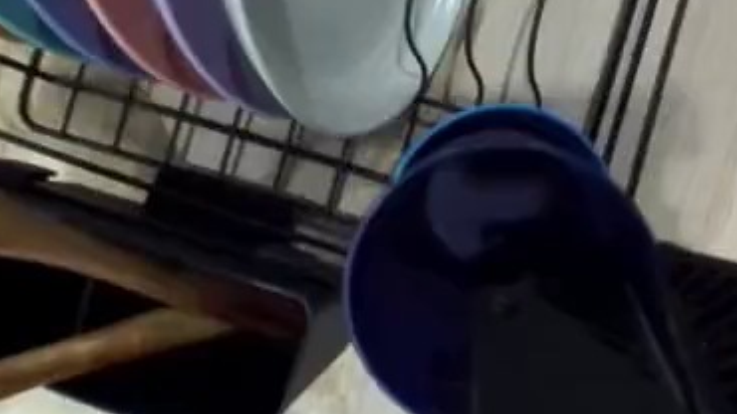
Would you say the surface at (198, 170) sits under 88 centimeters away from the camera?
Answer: Yes
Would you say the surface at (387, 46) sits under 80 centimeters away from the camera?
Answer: Yes
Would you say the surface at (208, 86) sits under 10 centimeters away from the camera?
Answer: No
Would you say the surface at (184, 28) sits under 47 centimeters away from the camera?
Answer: Yes
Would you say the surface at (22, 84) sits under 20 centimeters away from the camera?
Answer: No
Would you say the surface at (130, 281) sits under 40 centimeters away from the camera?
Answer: Yes
